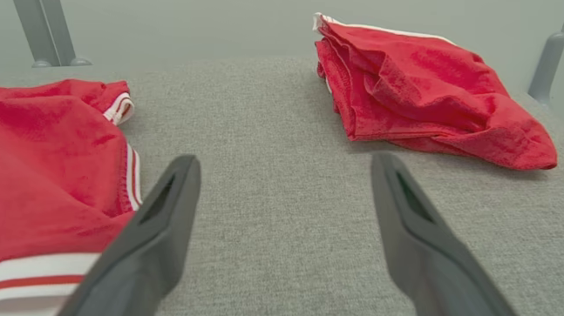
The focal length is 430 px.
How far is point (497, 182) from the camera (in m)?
0.289
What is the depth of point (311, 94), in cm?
38.5
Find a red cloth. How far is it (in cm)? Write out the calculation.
Position in the image: (418, 93)
Endpoints: (319, 74), (527, 113)
Apparent size = sqrt((527 - 319)**2 + (113 - 74)**2) = 212 px
True size ~ 14.7 cm
Depth = focal length * true size / apparent size = 430 * 14.7 / 212 = 29.8 cm
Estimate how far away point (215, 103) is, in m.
0.369
